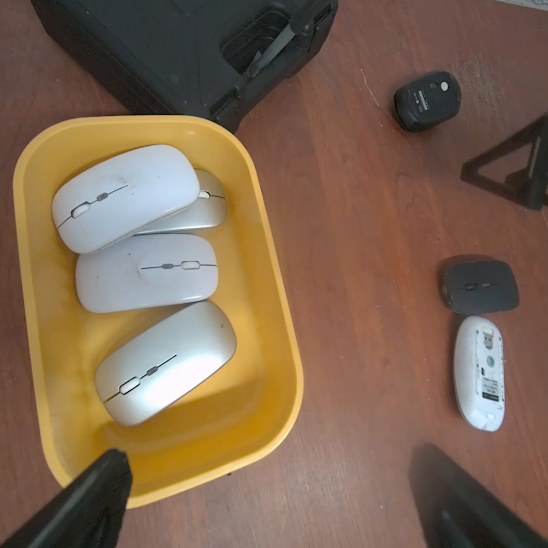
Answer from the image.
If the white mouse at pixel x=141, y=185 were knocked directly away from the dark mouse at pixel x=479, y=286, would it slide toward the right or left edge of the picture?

left

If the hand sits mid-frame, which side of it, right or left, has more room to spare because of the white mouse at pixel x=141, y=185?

right

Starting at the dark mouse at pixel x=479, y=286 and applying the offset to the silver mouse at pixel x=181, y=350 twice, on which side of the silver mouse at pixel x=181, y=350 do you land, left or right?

left

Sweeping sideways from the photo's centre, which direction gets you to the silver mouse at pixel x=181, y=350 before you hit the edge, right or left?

left

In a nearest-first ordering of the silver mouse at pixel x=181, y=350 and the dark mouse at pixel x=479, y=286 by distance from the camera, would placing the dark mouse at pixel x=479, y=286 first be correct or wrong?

wrong

